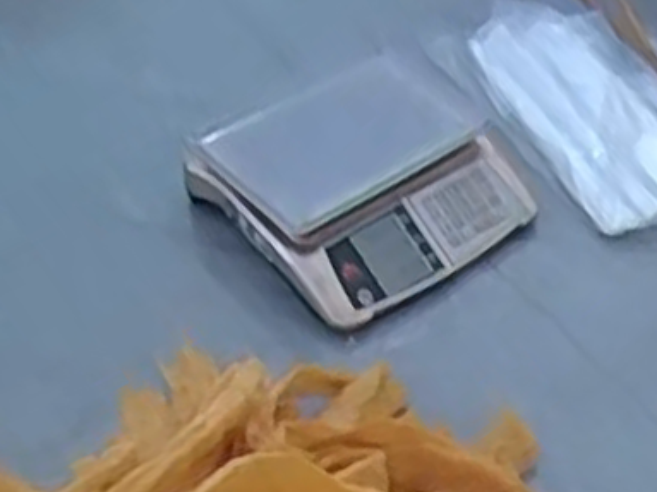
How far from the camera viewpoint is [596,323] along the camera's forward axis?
1.36m

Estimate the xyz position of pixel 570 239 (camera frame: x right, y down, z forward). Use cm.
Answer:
(29.6, -0.8, 141.7)

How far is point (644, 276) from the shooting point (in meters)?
1.39

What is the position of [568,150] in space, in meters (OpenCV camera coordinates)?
(0.304, -0.120, 1.468)

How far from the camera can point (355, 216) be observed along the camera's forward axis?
1.37 m

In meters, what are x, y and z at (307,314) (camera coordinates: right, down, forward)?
(-0.022, 0.080, 1.366)

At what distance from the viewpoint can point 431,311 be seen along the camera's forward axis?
135.5 cm

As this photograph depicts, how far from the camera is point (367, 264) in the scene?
4.397 ft

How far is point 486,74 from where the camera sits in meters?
1.54

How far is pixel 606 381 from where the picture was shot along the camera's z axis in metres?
1.32

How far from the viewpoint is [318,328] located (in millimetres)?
1350

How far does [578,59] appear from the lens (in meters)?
1.58
